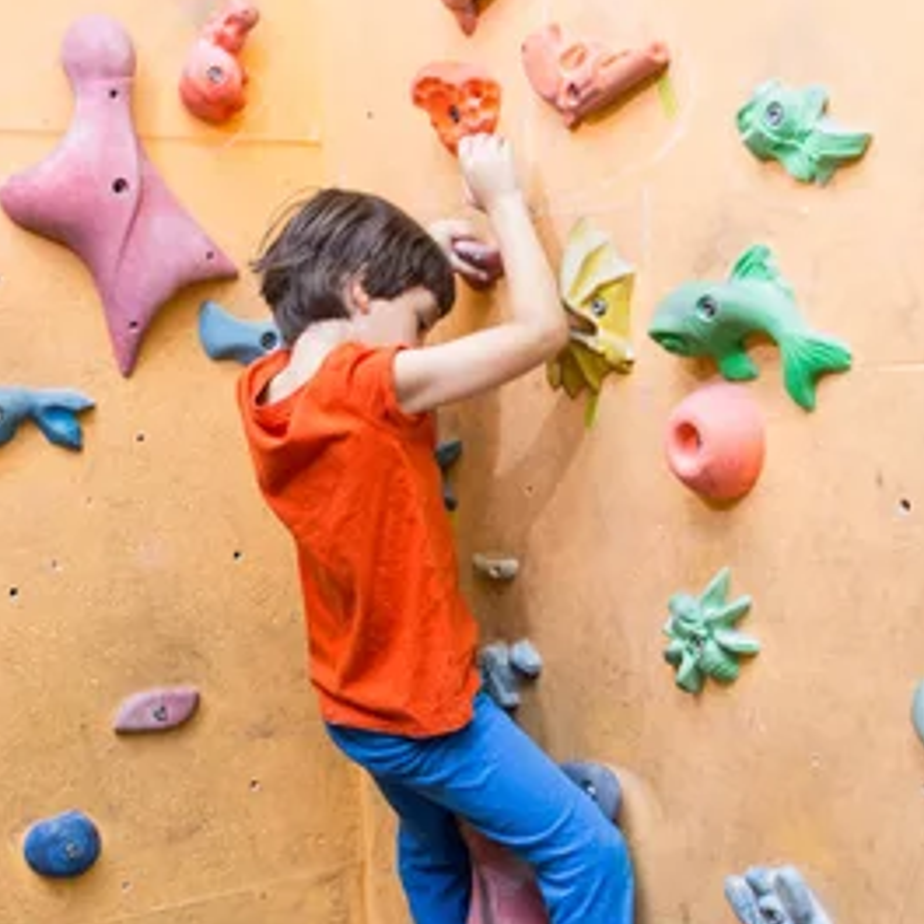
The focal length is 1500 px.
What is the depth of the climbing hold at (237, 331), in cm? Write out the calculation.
Edges: (197, 317), (278, 346)
Physical span ≈ 12.3 cm
Apparent span = √((278 − 197)² + (346 − 317)²) = 86 px
Distance from the camera = focal length × physical span ÷ apparent span = 1500 × 12.3 ÷ 86 = 214.5 cm
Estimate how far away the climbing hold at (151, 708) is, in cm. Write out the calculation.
Edges: (113, 717), (200, 704)
Physical span ≈ 12.6 cm
Apparent span = √((200 − 113)² + (717 − 704)²) = 88 px
Distance from the camera = focal length × physical span ÷ apparent span = 1500 × 12.6 ÷ 88 = 214.8 cm
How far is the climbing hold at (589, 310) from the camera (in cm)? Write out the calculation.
Edges: (606, 234), (587, 400)
Physical span ≈ 19.2 cm
Apparent span = √((606 − 587)² + (400 − 234)²) = 167 px
Distance from the camera = focal length × physical span ÷ apparent span = 1500 × 19.2 ÷ 167 = 172.5 cm
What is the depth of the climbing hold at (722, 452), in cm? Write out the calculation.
Edges: (715, 381), (715, 506)
Physical span ≈ 12.9 cm
Apparent span = 506 − 381 = 125 px
Distance from the camera = focal length × physical span ÷ apparent span = 1500 × 12.9 ÷ 125 = 154.8 cm
